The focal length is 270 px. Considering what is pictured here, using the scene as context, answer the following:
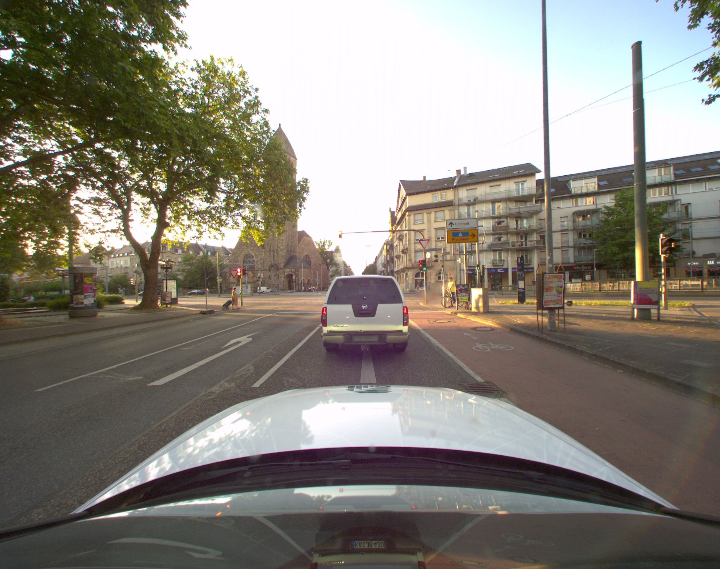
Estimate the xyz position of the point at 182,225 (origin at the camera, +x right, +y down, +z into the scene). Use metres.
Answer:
(-15.88, -4.96, 23.47)

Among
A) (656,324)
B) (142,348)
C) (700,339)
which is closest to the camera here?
(700,339)

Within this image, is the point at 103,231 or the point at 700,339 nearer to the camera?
the point at 700,339

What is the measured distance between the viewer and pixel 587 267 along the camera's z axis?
143 ft

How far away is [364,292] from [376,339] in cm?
109

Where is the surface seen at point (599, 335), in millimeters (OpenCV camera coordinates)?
(5617, 1238, 6443)

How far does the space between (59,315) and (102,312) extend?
1983mm

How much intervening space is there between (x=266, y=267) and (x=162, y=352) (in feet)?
254

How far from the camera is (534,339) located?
666 cm

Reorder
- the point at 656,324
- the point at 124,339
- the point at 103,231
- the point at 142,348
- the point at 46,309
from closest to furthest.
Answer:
the point at 142,348 → the point at 656,324 → the point at 124,339 → the point at 46,309 → the point at 103,231

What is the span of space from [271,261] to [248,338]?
75310 millimetres

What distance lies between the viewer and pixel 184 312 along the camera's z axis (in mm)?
17470

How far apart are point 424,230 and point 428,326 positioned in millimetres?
43227

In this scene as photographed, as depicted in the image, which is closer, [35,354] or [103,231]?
[35,354]

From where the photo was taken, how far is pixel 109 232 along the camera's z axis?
916 inches

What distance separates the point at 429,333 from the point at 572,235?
49.5 metres

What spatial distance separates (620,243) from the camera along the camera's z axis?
36.4 meters

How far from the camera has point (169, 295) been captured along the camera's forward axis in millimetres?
21888

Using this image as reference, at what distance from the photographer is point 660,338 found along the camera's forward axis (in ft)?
19.5

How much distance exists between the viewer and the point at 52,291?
103ft

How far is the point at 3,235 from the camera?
14111 millimetres

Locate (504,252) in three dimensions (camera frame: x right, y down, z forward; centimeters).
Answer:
(2357, -499, 4540)

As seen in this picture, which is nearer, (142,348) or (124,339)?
(142,348)
